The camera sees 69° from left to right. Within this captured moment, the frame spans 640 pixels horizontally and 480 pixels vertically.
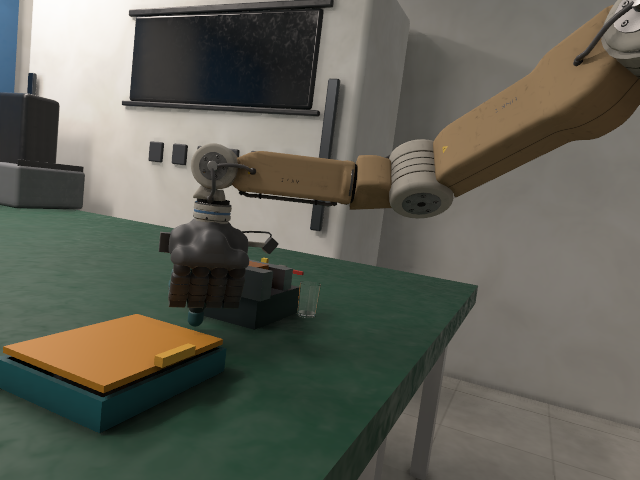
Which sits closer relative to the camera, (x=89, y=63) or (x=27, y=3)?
(x=89, y=63)

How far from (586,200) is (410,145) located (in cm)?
227.7

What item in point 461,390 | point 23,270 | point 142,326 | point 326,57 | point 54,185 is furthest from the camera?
point 461,390

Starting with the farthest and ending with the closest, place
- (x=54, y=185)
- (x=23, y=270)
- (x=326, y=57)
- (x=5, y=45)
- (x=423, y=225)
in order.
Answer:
(x=5, y=45) → (x=423, y=225) → (x=54, y=185) → (x=326, y=57) → (x=23, y=270)

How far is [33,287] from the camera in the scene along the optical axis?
3.326 feet

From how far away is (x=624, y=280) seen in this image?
99.37 inches

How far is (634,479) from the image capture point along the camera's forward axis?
2.005m

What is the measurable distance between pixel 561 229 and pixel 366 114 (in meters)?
1.290

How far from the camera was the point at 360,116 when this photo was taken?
7.601 feet

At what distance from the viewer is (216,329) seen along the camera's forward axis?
0.888 m

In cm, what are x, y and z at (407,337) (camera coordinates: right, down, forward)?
(18.5, 20.7, 99.2)

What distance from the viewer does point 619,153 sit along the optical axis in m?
2.508

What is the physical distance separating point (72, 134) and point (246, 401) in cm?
307.1

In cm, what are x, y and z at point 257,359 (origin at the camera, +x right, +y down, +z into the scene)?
(-10.2, 19.5, 76.3)

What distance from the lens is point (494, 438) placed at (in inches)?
87.07

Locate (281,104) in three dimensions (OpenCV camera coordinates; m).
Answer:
(-0.200, -0.703, 2.427)

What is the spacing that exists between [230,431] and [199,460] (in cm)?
6.5

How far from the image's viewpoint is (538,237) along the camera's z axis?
8.821ft

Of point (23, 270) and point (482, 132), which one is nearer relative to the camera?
point (482, 132)

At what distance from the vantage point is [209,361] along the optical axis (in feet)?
2.157

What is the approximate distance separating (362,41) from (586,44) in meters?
1.869

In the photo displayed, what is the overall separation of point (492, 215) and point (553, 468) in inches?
53.88

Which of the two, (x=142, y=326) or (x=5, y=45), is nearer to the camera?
(x=142, y=326)
